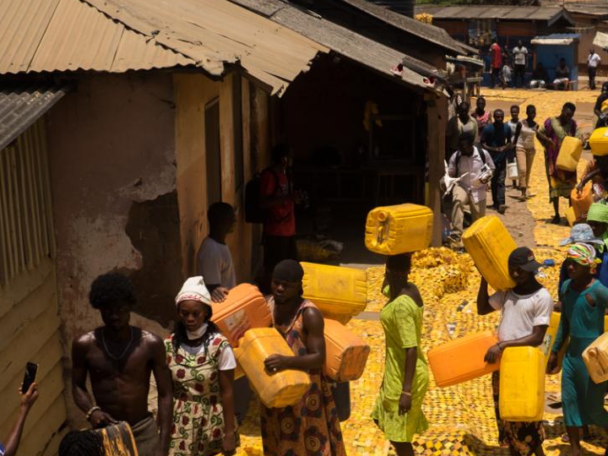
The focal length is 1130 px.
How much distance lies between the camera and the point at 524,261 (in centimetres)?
736

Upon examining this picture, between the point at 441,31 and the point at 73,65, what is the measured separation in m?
13.0

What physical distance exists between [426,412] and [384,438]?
0.68 metres

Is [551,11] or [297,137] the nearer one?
[297,137]

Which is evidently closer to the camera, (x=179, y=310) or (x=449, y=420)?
(x=179, y=310)

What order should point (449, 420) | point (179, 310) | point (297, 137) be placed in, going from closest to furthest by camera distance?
point (179, 310) → point (449, 420) → point (297, 137)

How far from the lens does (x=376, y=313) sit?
41.1 feet

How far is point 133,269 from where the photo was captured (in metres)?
8.02

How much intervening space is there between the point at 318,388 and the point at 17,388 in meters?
2.06

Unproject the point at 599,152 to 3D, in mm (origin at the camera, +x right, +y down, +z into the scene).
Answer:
(3416, -883, 12997)

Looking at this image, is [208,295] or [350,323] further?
[350,323]

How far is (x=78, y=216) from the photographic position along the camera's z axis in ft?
26.5

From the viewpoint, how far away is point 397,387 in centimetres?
730

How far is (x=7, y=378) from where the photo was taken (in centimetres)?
736

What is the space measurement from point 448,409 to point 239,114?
4429 millimetres

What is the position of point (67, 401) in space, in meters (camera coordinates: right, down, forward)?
(-1.73, 1.28, 8.46)

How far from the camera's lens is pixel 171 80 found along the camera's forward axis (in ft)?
25.7

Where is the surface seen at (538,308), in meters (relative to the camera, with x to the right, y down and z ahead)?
(1.57, 0.54, 7.51)

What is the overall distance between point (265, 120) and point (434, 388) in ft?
19.6

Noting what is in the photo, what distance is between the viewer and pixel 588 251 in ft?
25.8

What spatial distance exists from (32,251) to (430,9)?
142 feet

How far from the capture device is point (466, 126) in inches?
646

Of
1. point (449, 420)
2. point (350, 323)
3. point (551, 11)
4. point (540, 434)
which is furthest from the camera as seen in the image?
point (551, 11)
